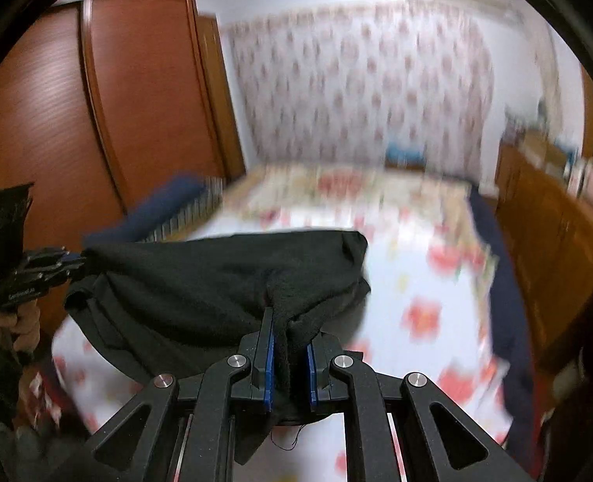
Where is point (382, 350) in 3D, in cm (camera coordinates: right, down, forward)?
(11.3, 14.0, 28.6)

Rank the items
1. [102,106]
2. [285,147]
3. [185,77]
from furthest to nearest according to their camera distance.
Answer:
[285,147] → [185,77] → [102,106]

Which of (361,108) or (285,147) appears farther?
(285,147)

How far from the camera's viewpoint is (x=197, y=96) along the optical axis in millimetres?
1157

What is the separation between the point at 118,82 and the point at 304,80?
143.2 centimetres

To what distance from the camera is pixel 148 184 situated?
38.76 inches

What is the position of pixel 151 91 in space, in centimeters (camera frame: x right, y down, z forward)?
(-67.2, -72.3, 86.3)

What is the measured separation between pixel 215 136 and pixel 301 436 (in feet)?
5.010

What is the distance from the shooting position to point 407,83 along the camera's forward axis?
4.670 ft

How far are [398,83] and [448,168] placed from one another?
0.770m

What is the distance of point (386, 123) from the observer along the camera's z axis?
168.0 centimetres

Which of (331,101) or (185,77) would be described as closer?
(185,77)

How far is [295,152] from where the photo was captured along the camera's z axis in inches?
83.35

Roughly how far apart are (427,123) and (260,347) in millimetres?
2014

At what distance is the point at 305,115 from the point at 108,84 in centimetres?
154.5

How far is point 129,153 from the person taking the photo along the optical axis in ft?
2.781

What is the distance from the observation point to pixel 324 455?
183 mm

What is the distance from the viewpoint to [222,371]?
6.6 cm

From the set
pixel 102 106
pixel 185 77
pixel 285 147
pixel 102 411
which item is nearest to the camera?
pixel 102 411

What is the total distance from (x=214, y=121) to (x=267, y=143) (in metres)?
0.875

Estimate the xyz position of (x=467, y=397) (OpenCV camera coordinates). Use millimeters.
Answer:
(218, 189, 207)

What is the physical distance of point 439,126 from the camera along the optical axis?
1.514m

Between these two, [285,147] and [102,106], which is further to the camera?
[285,147]
